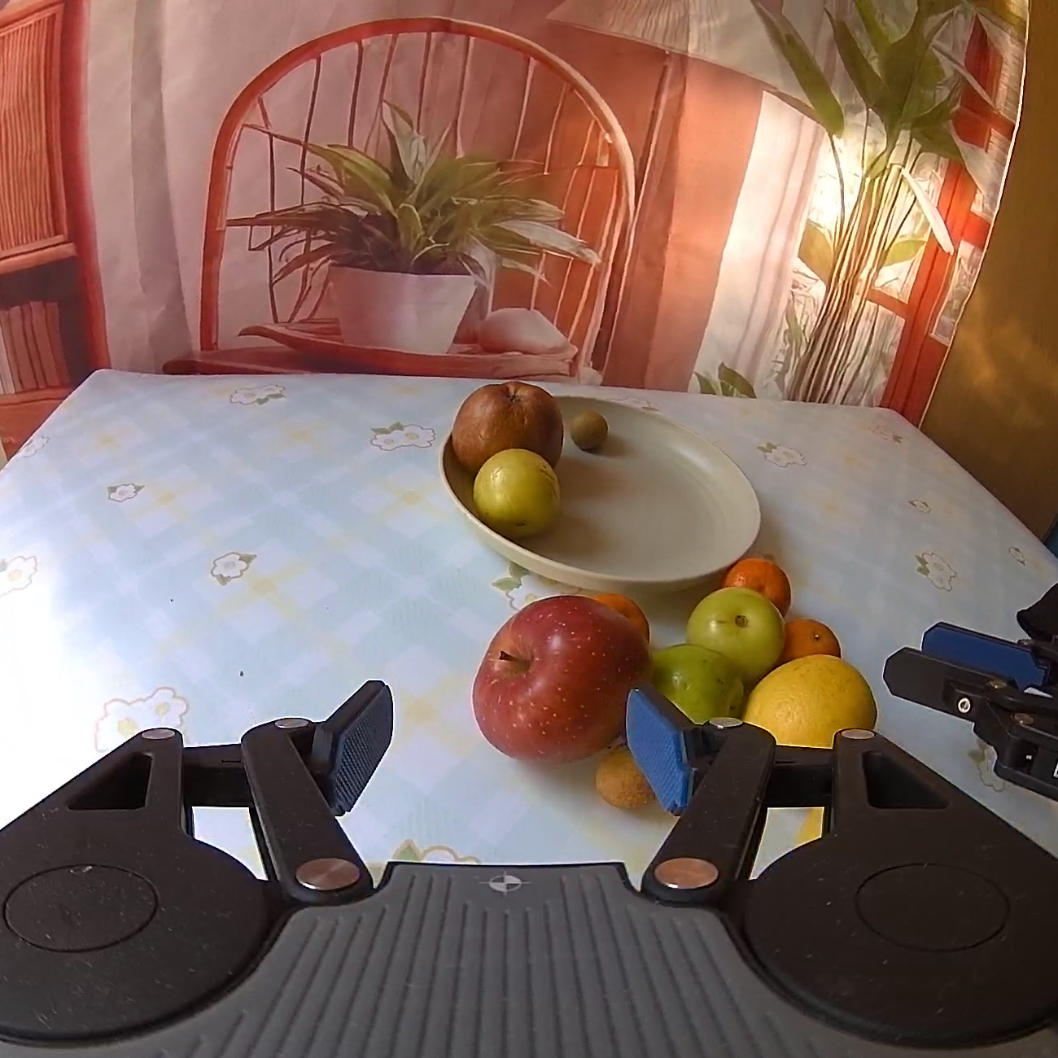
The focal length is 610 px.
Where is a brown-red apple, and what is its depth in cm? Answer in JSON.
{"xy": [561, 666], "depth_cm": 19.7}
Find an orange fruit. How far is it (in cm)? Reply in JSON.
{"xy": [760, 574], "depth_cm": 28.7}
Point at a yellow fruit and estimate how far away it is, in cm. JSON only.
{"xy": [819, 696], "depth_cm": 20.7}
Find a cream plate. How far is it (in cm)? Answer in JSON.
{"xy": [661, 509], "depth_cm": 37.1}
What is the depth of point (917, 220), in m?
0.519
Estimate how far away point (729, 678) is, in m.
0.224
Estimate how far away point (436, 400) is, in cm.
46.2
